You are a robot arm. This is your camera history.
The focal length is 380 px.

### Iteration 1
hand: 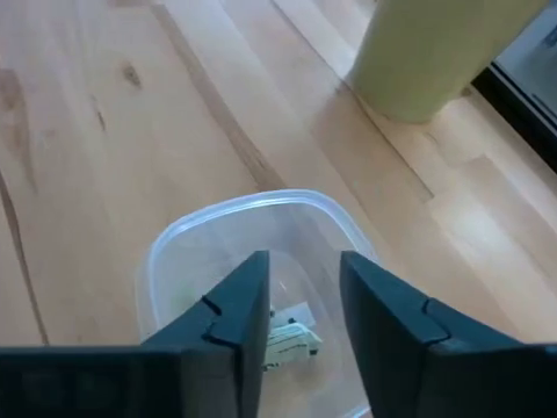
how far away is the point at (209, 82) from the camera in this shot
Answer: 10.0 inches
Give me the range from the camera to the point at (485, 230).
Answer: 9.9 inches
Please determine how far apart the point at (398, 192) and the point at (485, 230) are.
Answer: 2.5 inches

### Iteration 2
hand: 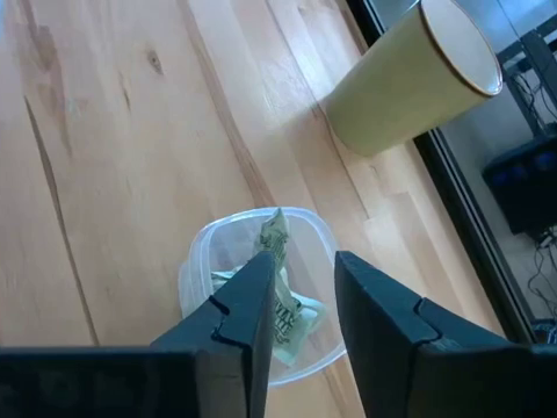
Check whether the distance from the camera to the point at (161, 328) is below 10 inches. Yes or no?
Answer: Yes

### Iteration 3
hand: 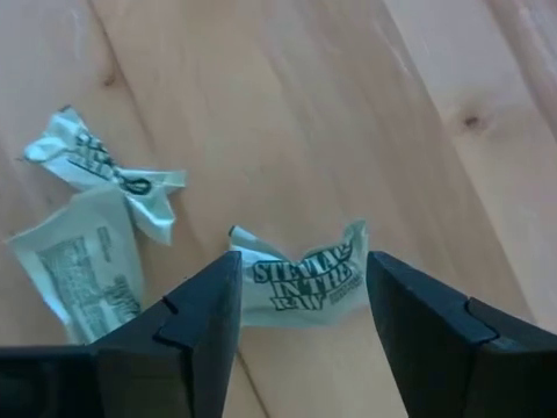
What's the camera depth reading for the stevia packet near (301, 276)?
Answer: 4.5 inches
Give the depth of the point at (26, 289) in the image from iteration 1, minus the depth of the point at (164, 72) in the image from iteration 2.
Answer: -4.1 inches
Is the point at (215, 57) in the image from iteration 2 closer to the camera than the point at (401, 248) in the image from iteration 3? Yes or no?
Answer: No

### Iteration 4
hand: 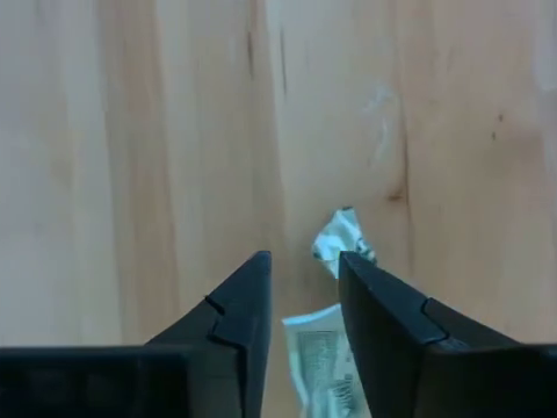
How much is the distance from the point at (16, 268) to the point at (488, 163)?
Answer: 7.6 inches
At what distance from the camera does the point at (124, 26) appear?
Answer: 6.0 inches
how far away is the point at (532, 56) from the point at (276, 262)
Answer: 4.4 inches
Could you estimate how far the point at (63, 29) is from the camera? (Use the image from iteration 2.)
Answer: 9.2 inches
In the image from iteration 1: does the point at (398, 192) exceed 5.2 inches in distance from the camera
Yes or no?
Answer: Yes
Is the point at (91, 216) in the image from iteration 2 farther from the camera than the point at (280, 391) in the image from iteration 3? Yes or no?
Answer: Yes
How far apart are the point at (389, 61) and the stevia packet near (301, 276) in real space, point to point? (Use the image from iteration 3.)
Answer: 3.0 inches
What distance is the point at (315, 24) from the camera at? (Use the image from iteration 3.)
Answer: 4.8 inches
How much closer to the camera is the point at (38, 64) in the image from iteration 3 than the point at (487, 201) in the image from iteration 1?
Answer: 5.7 inches
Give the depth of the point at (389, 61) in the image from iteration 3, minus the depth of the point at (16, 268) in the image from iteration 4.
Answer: -1.5 inches
